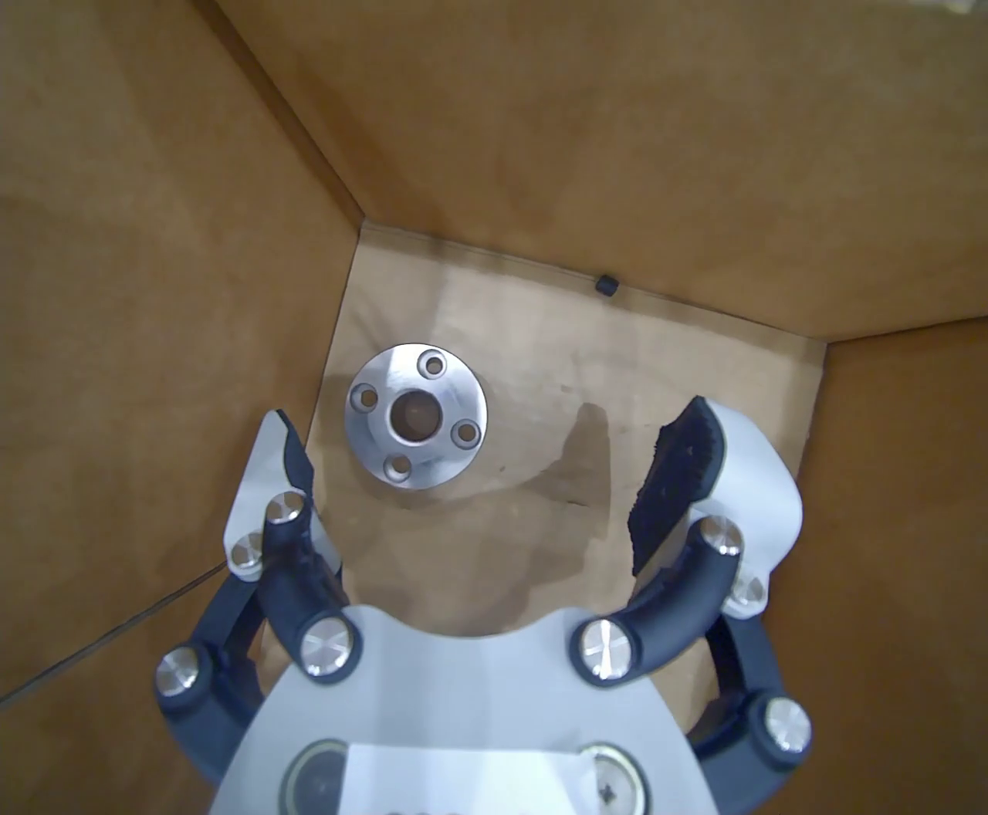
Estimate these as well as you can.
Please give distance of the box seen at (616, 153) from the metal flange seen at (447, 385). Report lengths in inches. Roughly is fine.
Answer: ~4 inches
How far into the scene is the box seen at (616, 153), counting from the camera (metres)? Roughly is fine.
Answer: ~0.09 metres
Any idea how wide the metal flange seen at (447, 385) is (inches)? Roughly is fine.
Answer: ~2 inches
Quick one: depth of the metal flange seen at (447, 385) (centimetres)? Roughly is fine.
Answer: ~16 centimetres
